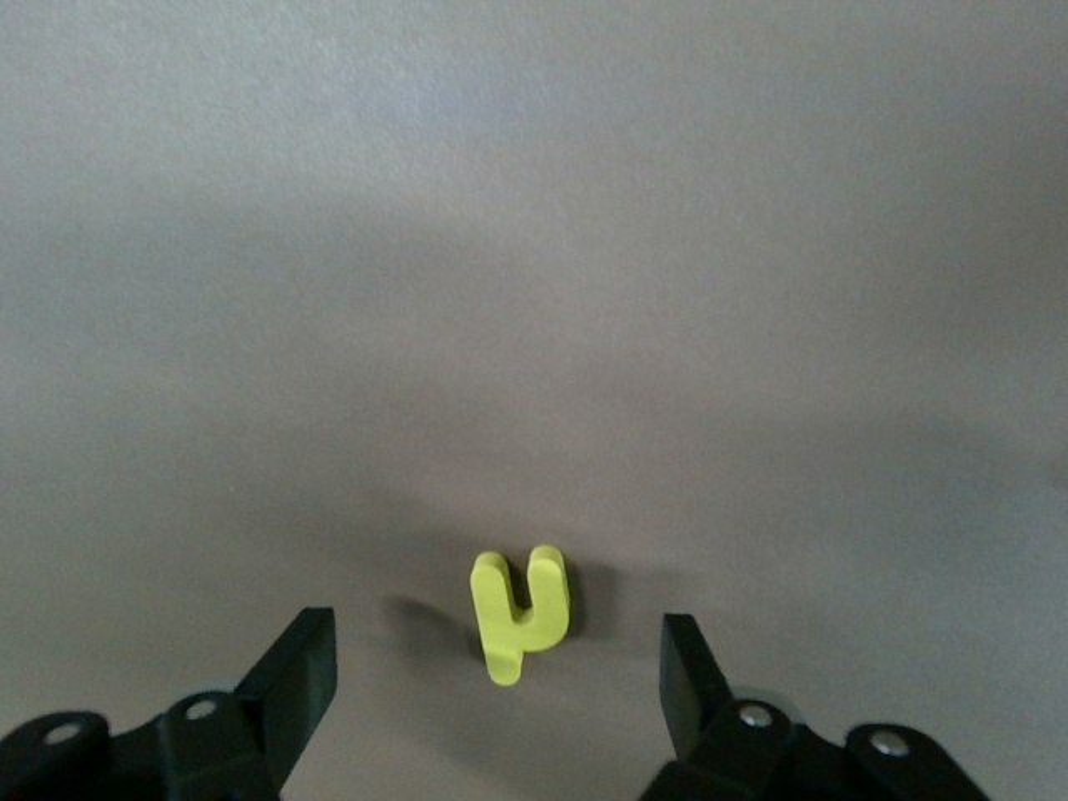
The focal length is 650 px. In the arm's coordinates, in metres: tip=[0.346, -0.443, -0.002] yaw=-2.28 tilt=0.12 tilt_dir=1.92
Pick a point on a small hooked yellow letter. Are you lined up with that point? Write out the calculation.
Small hooked yellow letter: pixel (509, 629)
Where the gripper would land: (498, 652)
Gap right in the picture ≈ 0.003 m
Gap up in the picture ≈ 0.008 m
Picture right, in the arm's axes = (cos(yaw), sin(yaw)) = (cos(-2.28), sin(-2.28)) = (-0.651, -0.759)
Picture up, in the arm's axes = (-sin(yaw), cos(yaw)) = (0.759, -0.651)
Move = gap right × picture right + gap up × picture up = 0.003 × (-0.651, -0.759) + 0.008 × (0.759, -0.651) = (0.004, -0.007) m
Goal = tip + move = (0.346, -0.443) + (0.004, -0.007) = (0.350, -0.450) m
Distance to move = √(0.004² + (-0.007)²) = 0.008 m
Lined up (within 0.02 m)? 0.008 < 0.02, so yes
